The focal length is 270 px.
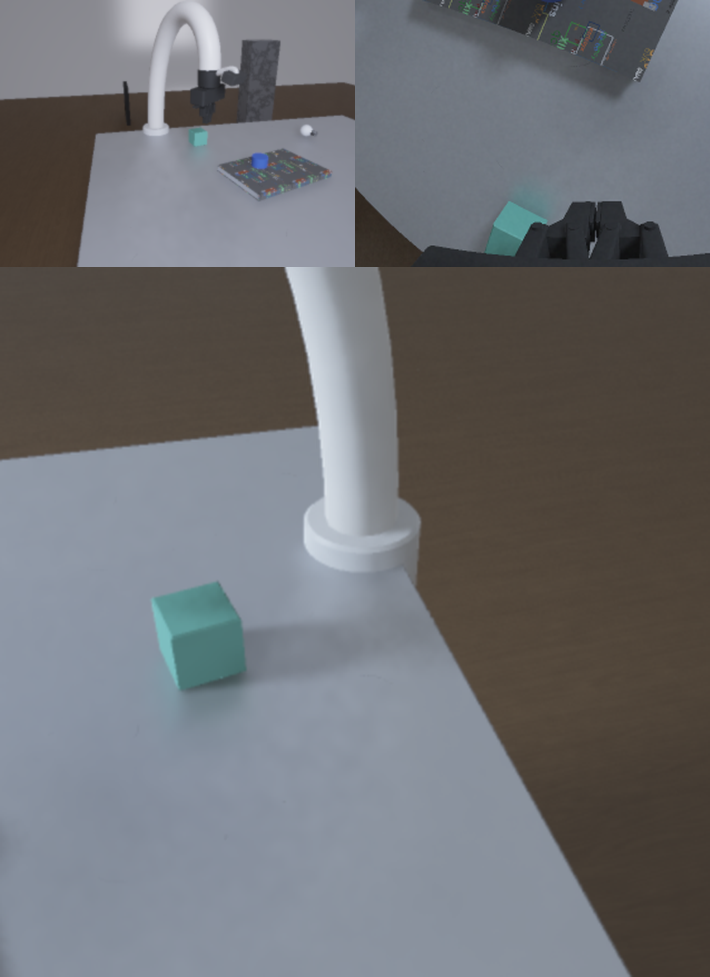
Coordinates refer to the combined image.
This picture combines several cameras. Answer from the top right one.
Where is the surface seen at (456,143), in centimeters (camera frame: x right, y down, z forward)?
(-7.8, 1.0, 27.4)

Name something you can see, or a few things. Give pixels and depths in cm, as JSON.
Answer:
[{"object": "cube", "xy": [511, 229], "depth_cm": 23.7}]

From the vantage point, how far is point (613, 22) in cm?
18.5

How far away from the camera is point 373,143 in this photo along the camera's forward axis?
1.043 ft

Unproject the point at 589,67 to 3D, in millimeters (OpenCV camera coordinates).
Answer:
(45, -54, 214)

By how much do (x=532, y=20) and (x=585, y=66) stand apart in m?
0.057

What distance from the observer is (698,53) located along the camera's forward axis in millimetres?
183

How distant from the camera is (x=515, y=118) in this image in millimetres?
246

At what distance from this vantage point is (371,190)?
34.6 centimetres

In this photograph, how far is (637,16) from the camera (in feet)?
0.585

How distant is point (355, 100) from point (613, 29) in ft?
1.053

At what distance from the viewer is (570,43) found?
199 mm

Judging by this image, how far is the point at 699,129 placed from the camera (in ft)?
0.652
